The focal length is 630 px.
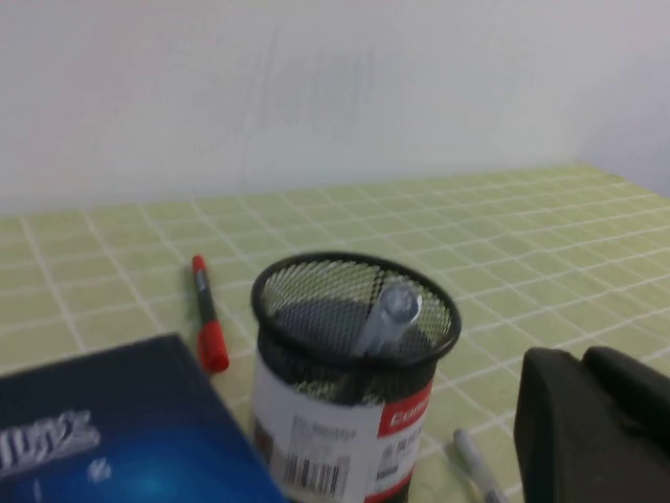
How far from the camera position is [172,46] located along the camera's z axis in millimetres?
549

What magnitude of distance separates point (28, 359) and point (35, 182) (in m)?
0.223

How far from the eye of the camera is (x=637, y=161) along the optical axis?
989 mm

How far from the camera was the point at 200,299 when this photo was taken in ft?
1.449

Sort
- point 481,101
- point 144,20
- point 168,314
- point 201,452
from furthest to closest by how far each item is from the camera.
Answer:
1. point 481,101
2. point 144,20
3. point 168,314
4. point 201,452

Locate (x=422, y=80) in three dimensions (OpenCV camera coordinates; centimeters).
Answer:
(10.3, -19.8, 69.9)

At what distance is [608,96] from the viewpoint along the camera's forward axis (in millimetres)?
879

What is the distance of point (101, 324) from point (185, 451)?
203 millimetres

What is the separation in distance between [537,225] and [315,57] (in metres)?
0.287

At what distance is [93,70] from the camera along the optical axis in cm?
52.6

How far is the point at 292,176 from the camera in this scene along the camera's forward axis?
0.671 metres

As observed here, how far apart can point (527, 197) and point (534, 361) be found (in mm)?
669

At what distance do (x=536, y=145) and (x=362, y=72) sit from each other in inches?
12.24

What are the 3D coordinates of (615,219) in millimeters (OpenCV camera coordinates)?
(321, -45, 716)

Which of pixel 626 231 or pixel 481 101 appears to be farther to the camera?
pixel 481 101

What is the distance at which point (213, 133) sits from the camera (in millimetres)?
604

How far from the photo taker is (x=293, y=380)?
256 millimetres

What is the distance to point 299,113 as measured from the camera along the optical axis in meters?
0.641

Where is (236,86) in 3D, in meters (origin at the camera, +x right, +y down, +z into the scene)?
(-0.086, -0.162, 0.594)

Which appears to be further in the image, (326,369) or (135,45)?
(135,45)

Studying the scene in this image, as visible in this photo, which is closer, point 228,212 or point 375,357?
point 375,357

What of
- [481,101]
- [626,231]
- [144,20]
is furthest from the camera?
[481,101]

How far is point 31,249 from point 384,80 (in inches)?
15.22
